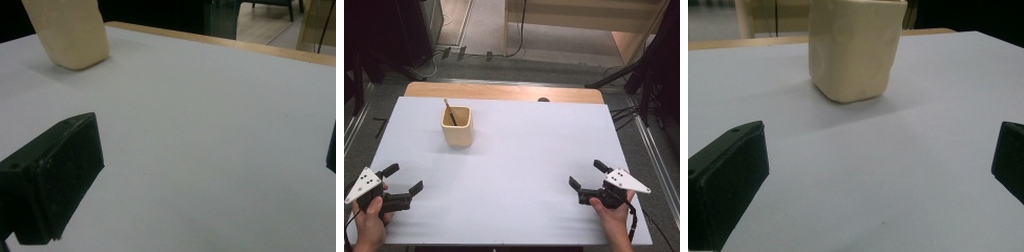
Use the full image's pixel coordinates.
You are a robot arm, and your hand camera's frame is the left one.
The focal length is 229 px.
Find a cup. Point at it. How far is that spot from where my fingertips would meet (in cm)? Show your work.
Where the fingertips would meet: pixel (216, 139), depth ≈ 11.2 cm
Cup: pixel (68, 32), depth ≈ 33.3 cm
Ahead = object depth − fingertip depth = 33.3 − 11.2 = 22.1 cm
Right of the fingertips ≈ -19.9 cm
Down from the fingertips ≈ -14.3 cm
Straight-line distance = √(ahead² + right² + down²) = √(22.1² + (-19.9)² + (-14.3)²) = 33.0 cm
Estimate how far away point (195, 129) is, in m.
0.245
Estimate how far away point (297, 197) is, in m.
0.175
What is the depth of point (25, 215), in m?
0.059
